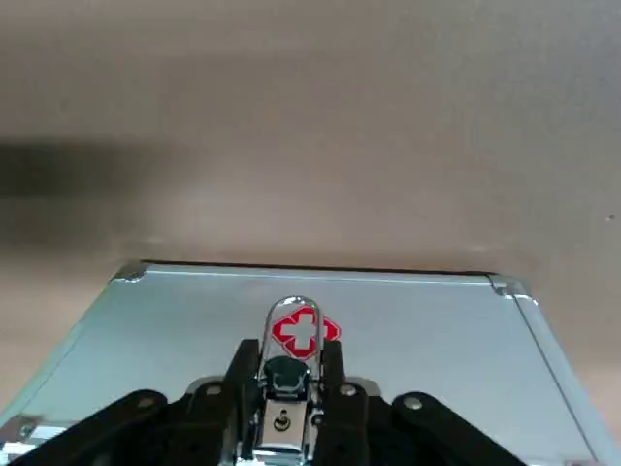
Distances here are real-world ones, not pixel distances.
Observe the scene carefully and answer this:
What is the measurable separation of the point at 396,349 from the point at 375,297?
3.6 centimetres

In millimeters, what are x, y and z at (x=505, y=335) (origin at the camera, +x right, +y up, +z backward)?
(92, -46, -179)

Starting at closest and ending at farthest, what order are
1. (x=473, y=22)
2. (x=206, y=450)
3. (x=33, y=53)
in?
1. (x=206, y=450)
2. (x=473, y=22)
3. (x=33, y=53)

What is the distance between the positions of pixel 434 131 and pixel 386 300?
0.090 meters

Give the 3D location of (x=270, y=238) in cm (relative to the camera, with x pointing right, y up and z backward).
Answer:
(-2.5, 0.0, -22.5)

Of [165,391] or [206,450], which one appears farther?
[165,391]

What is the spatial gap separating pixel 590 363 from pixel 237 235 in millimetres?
252

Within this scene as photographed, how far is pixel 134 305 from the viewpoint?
8.08 inches

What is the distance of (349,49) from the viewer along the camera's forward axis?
0.165m

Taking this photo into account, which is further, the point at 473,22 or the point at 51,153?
the point at 51,153

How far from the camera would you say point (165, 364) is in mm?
171

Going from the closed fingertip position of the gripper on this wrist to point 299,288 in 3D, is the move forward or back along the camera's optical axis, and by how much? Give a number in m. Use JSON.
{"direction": "forward", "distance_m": 0.056}

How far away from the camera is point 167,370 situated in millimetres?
168

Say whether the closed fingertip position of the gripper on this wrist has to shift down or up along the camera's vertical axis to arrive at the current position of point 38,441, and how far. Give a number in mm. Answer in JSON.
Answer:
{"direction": "down", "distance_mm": 28}

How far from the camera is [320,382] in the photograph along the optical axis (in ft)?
0.492

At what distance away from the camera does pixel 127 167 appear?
209 millimetres

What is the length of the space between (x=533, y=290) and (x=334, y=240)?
12.5 centimetres

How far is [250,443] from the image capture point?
0.133 m

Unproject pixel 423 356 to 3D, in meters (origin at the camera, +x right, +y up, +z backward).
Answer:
(0.051, -0.054, -0.170)

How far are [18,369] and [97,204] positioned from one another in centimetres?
21.4

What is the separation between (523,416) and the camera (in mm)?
144

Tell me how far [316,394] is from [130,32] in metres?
0.178

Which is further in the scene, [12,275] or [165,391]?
[12,275]

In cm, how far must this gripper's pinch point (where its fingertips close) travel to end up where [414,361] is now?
5.6

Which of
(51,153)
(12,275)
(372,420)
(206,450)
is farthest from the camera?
(12,275)

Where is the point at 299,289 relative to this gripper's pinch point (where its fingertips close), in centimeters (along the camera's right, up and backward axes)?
(0.1, 2.2, -5.5)

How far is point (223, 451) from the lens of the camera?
0.301ft
